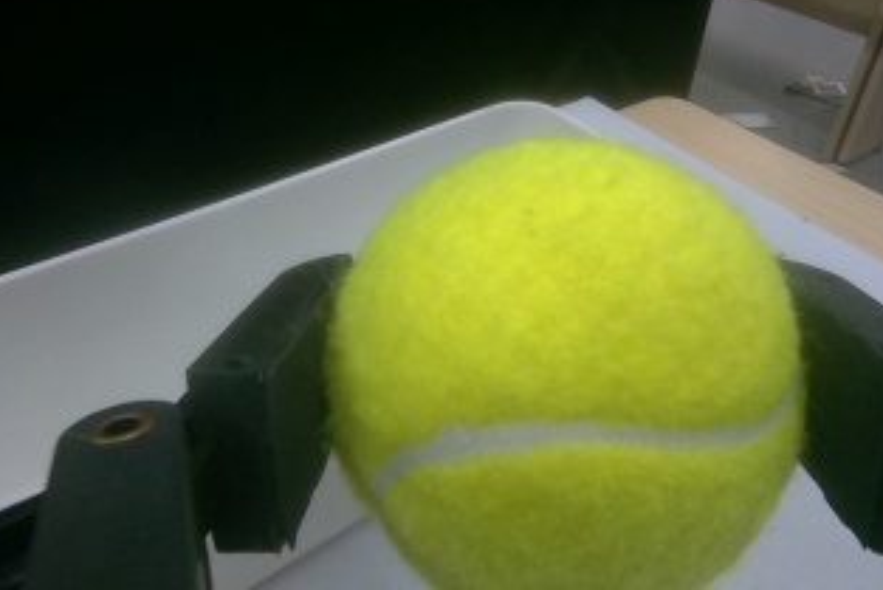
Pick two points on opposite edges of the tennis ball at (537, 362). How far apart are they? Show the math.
Physical span ≈ 6.2 cm
Edges: (328, 362), (799, 362)
Apparent span = 799 − 328 = 471 px
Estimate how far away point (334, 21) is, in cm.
108.9
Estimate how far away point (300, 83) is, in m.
1.13
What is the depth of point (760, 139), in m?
0.49
